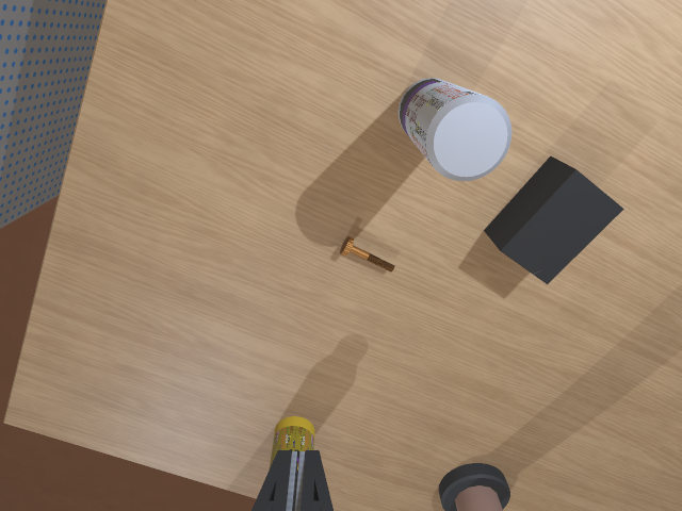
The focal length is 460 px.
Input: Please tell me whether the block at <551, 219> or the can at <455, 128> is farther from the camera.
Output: The block
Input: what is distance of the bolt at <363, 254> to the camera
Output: 442 mm
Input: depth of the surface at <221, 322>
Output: 487 mm
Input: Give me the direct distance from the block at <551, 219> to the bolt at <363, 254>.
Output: 169 mm
